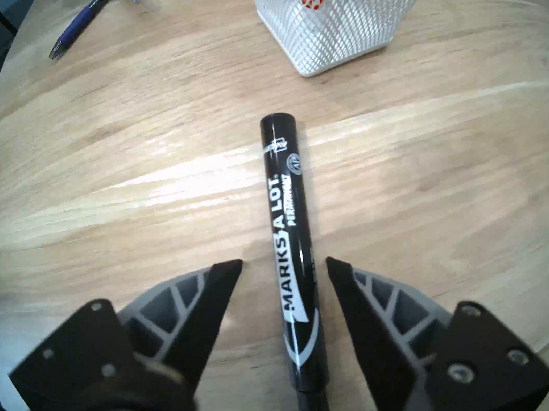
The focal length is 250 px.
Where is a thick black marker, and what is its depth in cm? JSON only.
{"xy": [292, 242], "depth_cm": 10.6}
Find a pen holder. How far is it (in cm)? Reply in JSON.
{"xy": [331, 4], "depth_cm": 9.5}
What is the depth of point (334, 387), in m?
0.112
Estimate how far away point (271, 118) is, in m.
0.120
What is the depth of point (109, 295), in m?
0.125
